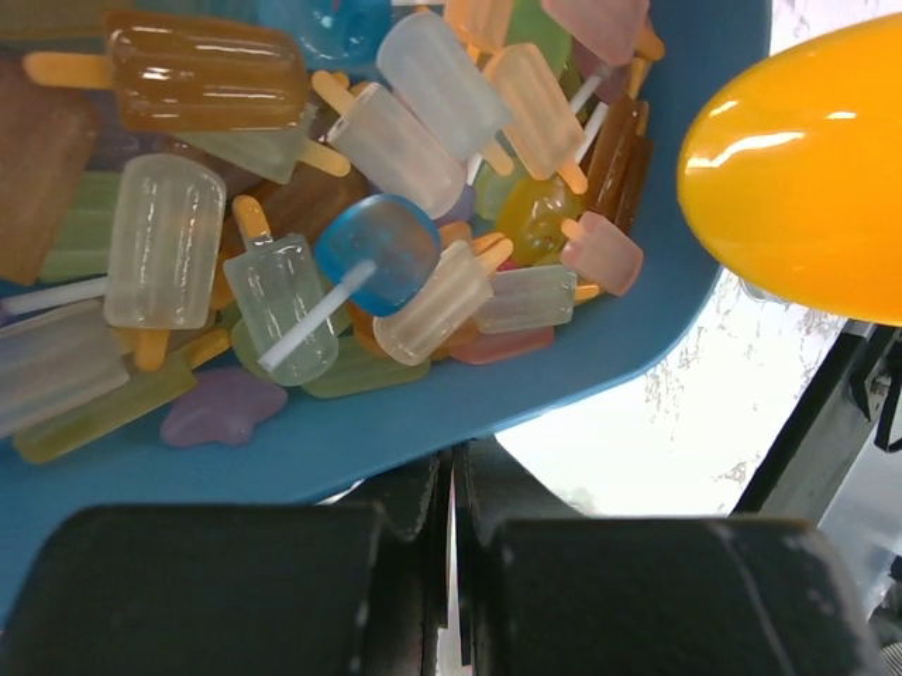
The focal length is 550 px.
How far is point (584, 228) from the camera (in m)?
0.128
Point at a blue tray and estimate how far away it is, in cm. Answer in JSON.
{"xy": [320, 444], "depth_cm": 10.0}
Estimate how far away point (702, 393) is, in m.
0.250
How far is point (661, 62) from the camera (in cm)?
13.4
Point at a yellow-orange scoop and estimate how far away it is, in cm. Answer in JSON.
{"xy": [791, 179], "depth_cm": 10.5}
